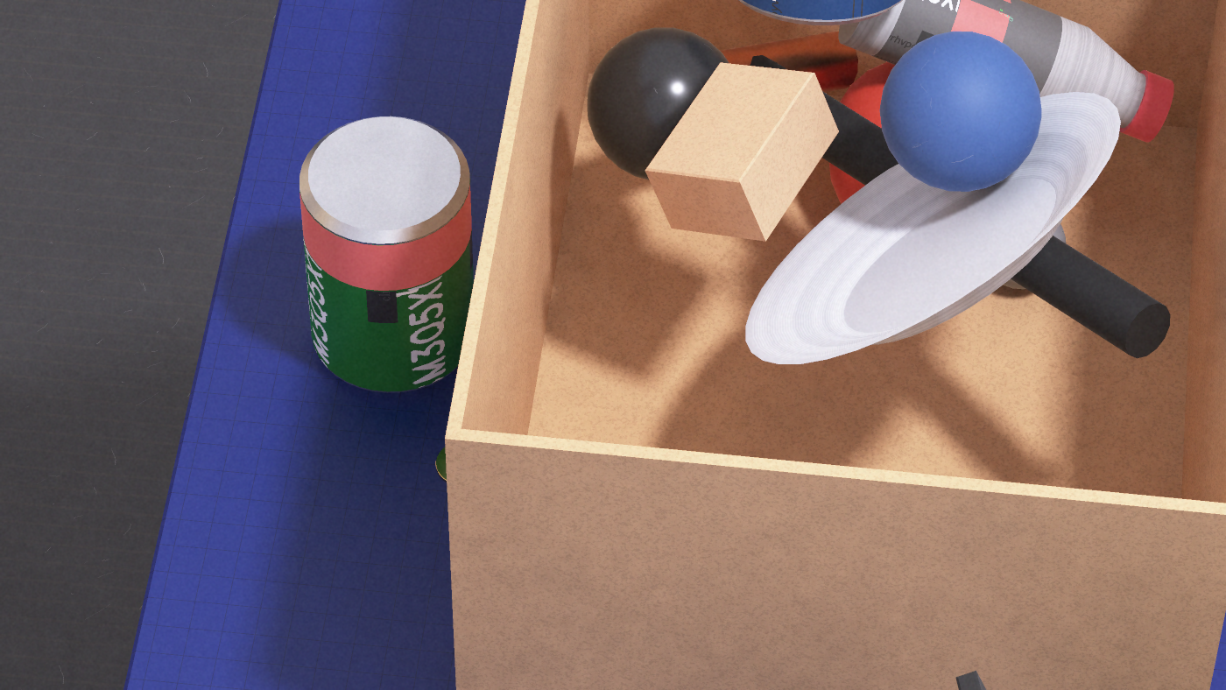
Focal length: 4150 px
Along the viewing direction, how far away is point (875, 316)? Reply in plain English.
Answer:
The z-distance from the camera to point (875, 316) is 1.69 metres.
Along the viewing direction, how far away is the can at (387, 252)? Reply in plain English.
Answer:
The z-distance from the camera to the can at (387, 252) is 1.78 metres.
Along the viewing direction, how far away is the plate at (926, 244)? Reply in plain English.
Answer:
The z-distance from the camera to the plate at (926, 244) is 1.72 metres.
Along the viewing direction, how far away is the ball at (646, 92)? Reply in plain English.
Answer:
The z-distance from the camera to the ball at (646, 92) is 1.76 metres.
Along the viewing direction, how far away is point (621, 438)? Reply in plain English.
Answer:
The z-distance from the camera to point (621, 438) is 1.84 metres.
